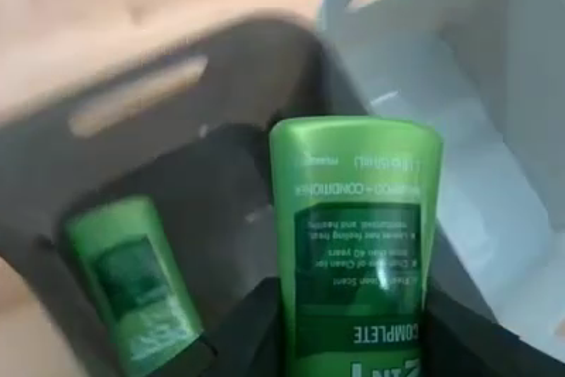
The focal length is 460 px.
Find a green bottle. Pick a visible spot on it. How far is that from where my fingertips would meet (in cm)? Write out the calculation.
Where the fingertips would meet: at (345, 300), depth ~ 11.0 cm
Green bottle: at (116, 235), depth ~ 19.0 cm
Ahead = object depth - fingertip depth = 19.0 - 11.0 = 8.0 cm
Right of the fingertips ~ -8.8 cm
Down from the fingertips ~ -1.3 cm
Straight-line distance = sqrt(ahead**2 + right**2 + down**2) = sqrt(8.0**2 + (-8.8)**2 + (-1.3)**2) = 12.0 cm
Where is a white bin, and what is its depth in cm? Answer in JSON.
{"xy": [473, 55], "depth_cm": 28.7}
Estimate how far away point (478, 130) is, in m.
0.299
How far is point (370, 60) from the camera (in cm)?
28.2
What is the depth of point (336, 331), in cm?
8.2
